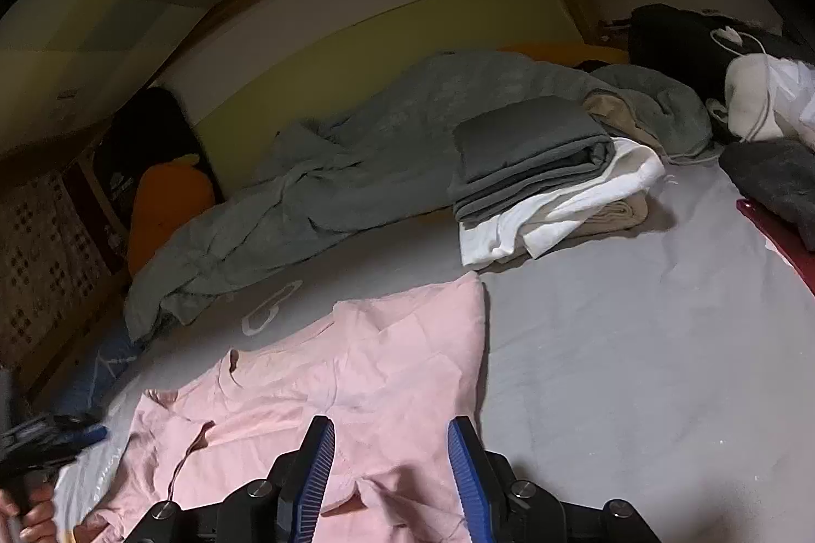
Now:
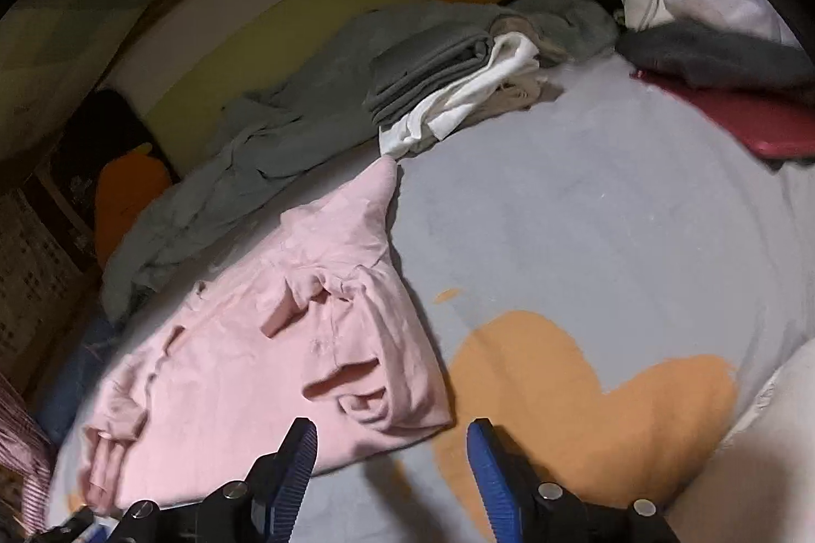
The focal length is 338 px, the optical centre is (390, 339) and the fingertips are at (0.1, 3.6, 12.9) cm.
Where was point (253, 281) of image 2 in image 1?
[298, 404]
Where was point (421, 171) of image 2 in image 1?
[513, 309]
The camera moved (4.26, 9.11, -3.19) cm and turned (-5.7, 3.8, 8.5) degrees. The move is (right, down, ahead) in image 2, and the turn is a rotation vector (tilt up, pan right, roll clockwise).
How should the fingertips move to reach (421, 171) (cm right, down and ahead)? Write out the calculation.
Match in image 1: (513, 309)
Lens distortion: too large to triangulate
Depth ≈ 27.1 cm
Right of the camera ≈ 2.8 cm
Down from the camera ≈ -14.8 cm
From the fingertips = (right, down, depth) - fingertips = (2.8, -14.8, 27.1) - (0.1, 3.6, 12.9) = (2.7, -18.4, 14.2) cm
Is that point where the fingertips would close? no
